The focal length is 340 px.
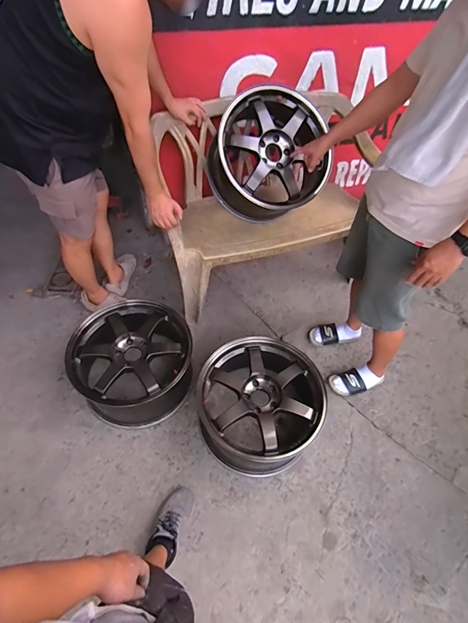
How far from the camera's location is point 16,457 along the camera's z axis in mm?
1343

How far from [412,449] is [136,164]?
5.176 feet

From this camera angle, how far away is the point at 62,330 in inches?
67.99

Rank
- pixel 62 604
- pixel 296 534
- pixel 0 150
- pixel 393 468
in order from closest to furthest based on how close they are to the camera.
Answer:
pixel 62 604
pixel 0 150
pixel 296 534
pixel 393 468

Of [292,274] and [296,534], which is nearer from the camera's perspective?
[296,534]

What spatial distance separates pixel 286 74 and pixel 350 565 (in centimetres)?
207.4

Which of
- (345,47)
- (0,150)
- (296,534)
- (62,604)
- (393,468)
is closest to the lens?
(62,604)

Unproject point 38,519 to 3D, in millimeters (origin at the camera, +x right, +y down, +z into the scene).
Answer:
(-710, 753, 1225)

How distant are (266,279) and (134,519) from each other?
4.369ft

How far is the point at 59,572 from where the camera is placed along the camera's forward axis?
0.459 metres

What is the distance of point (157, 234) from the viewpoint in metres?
2.216

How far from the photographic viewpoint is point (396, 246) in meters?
1.068

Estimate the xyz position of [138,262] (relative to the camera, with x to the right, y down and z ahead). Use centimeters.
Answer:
(-57.2, -29.2, 202.3)

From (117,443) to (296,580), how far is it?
0.821 meters

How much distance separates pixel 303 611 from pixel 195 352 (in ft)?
3.493

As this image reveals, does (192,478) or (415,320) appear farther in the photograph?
(415,320)

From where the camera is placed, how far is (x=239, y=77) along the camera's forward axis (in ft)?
5.075

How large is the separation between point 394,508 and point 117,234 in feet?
6.730

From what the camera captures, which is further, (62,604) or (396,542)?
(396,542)

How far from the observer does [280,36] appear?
4.939ft

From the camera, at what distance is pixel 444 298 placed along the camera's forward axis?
1.984 metres

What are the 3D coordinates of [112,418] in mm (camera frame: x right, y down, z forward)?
(-504, 446, 1403)

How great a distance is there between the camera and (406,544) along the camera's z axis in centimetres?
123.4
